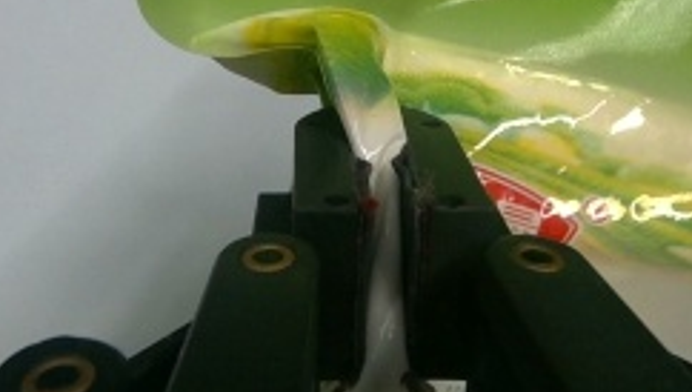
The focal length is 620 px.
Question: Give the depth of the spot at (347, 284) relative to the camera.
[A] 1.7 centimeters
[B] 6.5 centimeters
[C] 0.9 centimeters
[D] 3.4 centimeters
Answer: B

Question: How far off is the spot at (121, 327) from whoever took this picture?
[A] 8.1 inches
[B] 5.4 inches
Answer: A

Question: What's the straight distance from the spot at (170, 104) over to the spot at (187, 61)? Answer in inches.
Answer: 0.9 inches.

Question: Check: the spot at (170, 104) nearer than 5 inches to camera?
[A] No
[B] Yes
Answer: A

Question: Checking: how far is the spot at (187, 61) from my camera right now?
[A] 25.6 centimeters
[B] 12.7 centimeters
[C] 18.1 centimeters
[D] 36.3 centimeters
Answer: A

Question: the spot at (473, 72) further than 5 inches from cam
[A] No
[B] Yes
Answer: A

